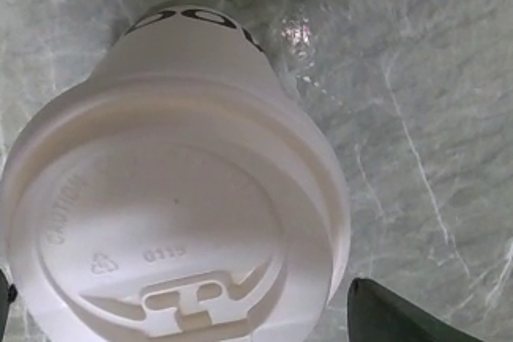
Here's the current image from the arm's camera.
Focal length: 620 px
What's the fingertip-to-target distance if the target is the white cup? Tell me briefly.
That's about 24 mm.
